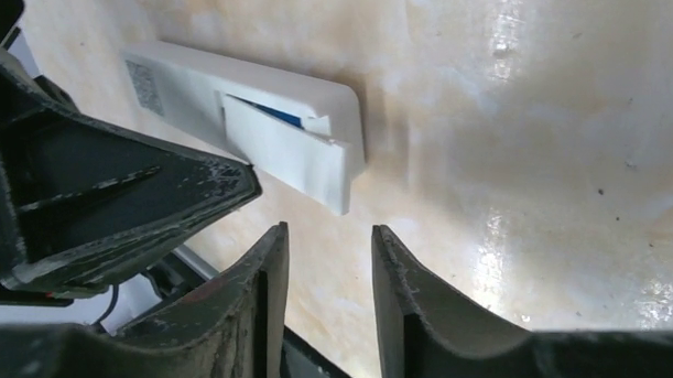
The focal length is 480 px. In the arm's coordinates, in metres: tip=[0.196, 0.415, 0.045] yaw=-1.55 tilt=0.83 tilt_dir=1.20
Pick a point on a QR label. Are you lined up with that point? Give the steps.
QR label: pixel (139, 72)
Going straight down, the gripper lands at: (397, 191)
Gap right in the image ≈ -0.144 m
Gap up in the image ≈ 0.010 m
Image right, in the arm's axes = (cos(yaw), sin(yaw)) = (cos(-1.55), sin(-1.55)) = (0.021, -1.000)
Image up, in the arm's axes = (-sin(yaw), cos(yaw)) = (1.000, 0.021)
Move = gap right · image right + gap up · image up = -0.144 · (0.021, -1.000) + 0.010 · (1.000, 0.021) = (0.007, 0.144) m
New position = tip + move = (0.196, 0.415) + (0.007, 0.144) = (0.203, 0.559) m
Distance to move = √(0.007² + 0.144²) = 0.144 m
Lined up (within 0.02 m)? 0.144 ≥ 0.02, so no
